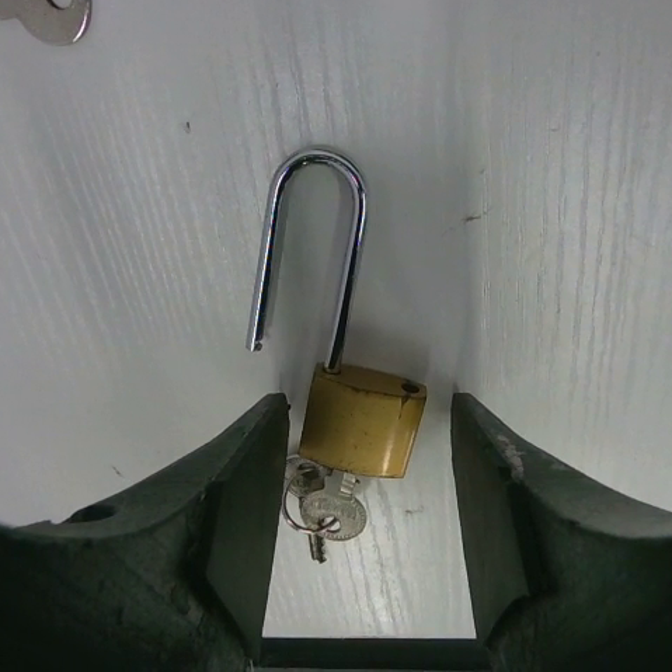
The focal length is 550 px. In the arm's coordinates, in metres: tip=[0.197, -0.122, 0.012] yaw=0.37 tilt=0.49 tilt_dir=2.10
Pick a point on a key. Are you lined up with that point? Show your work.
Key: pixel (56, 25)
Where the gripper would land: (367, 405)
Error right in the picture ≈ -0.067 m
Error up in the picture ≈ 0.093 m
Picture right, in the arm's axes = (cos(yaw), sin(yaw)) = (cos(0.37), sin(0.37)) = (0.932, 0.362)
Picture up, in the arm's axes = (-sin(yaw), cos(yaw)) = (-0.362, 0.932)
Move = error right * picture right + error up * picture up = -0.067 * (0.932, 0.362) + 0.093 * (-0.362, 0.932) = (-0.096, 0.062) m
Goal = tip + move = (0.197, -0.122) + (-0.096, 0.062) = (0.101, -0.060) m
Distance to move = sqrt((-0.096)^2 + 0.062^2) = 0.114 m
Lined up (within 0.02 m)? 0.114 >= 0.02, so no
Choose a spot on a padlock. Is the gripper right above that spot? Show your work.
Padlock: pixel (362, 411)
Where the gripper would land: (367, 405)
Error right in the picture ≈ -0.001 m
Error up in the picture ≈ 0.004 m
Picture right, in the arm's axes = (cos(yaw), sin(yaw)) = (cos(0.37), sin(0.37)) = (0.932, 0.362)
Picture up, in the arm's axes = (-sin(yaw), cos(yaw)) = (-0.362, 0.932)
Move = error right * picture right + error up * picture up = -0.001 * (0.932, 0.362) + 0.004 * (-0.362, 0.932) = (-0.002, 0.003) m
Goal = tip + move = (0.197, -0.122) + (-0.002, 0.003) = (0.195, -0.119) m
Distance to move = sqrt((-0.002)^2 + 0.003^2) = 0.004 m
Lined up (within 0.02 m)? 0.004 < 0.02, so yes
